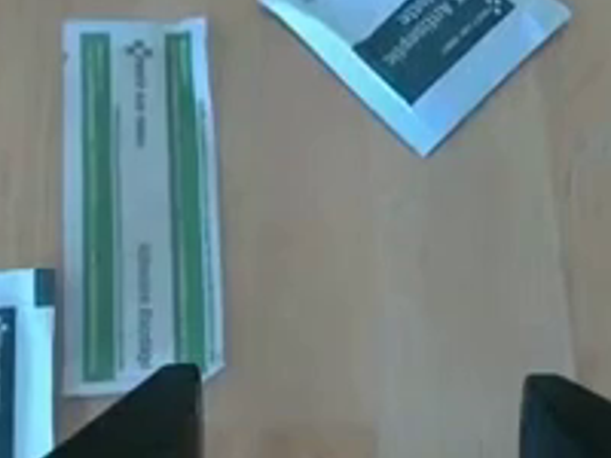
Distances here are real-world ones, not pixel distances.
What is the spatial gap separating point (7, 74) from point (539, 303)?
0.439 feet

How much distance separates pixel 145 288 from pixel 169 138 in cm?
3.6

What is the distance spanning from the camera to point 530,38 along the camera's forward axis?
0.238 m

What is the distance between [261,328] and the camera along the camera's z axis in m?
0.216

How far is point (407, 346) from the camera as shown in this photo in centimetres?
21.5

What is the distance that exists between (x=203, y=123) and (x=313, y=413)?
0.235 ft

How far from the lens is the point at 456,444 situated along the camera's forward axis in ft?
0.685

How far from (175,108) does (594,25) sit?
10.3 centimetres

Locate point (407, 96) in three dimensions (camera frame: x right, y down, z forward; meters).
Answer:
(0.024, -0.031, 0.232)

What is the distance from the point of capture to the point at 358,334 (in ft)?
0.708

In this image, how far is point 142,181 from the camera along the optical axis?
0.741ft

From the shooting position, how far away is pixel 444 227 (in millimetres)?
224

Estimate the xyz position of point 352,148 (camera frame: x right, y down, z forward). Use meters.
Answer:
(0.011, -0.019, 0.230)

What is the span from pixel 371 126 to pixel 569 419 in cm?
14.4

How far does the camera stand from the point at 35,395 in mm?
209

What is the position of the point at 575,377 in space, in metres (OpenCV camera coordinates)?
(0.058, 0.032, 0.214)

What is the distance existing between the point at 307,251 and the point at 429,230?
1.10 inches

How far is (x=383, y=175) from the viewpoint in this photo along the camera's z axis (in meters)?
0.228
